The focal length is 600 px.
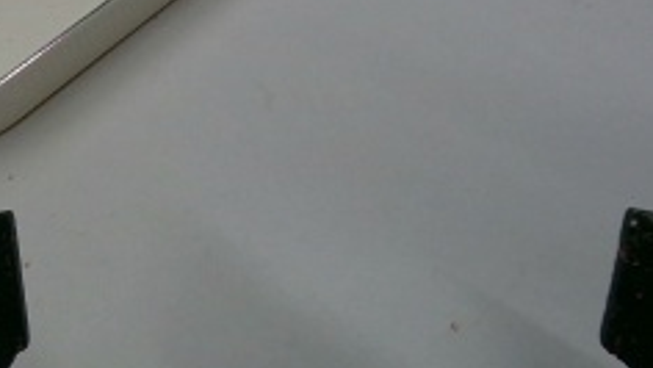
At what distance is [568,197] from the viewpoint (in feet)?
0.450

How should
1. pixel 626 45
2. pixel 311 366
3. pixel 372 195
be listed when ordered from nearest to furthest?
pixel 311 366
pixel 372 195
pixel 626 45

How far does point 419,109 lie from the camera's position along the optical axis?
0.514ft

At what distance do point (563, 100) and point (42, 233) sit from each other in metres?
0.132

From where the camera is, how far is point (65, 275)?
5.34 inches

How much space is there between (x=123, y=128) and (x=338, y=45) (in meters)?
0.065

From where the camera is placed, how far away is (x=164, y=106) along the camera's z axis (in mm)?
166

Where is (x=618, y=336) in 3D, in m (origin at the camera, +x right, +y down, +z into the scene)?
(0.041, 0.022, 0.090)

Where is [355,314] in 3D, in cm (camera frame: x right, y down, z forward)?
(0.6, 2.7, 12.5)

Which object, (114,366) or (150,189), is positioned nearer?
(114,366)

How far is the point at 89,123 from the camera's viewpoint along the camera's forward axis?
0.541ft

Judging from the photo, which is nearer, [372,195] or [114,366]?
[114,366]

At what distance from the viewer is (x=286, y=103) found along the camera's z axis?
0.162m

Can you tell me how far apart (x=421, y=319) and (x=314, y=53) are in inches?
3.32

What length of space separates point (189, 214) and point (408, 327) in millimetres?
58

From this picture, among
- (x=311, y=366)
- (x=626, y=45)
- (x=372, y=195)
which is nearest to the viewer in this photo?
(x=311, y=366)

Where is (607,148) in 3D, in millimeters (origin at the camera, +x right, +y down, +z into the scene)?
(63, -8, 144)

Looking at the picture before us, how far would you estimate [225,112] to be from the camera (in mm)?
162

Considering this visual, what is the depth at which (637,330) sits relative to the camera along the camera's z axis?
0.086 m

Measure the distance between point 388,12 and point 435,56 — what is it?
0.077 ft

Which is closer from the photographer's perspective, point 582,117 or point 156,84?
point 582,117

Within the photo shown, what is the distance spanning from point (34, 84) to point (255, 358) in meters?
0.100

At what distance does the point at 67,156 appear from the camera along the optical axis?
0.518 ft
